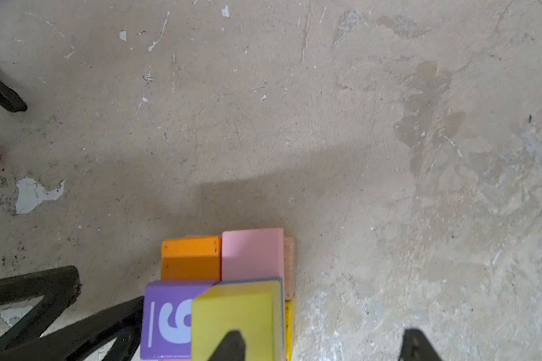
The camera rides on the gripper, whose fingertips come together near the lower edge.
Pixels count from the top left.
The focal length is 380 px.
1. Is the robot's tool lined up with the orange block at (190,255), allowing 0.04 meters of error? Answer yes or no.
No.
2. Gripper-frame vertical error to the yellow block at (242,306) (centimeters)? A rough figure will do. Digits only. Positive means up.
-3
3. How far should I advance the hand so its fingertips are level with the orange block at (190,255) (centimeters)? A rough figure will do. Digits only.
8
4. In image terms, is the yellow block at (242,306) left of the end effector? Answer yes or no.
Yes.
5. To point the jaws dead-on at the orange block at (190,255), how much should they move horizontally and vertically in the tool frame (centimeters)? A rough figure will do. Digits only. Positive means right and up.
[-6, -4]
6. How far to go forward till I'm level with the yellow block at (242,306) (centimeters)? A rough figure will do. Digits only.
4
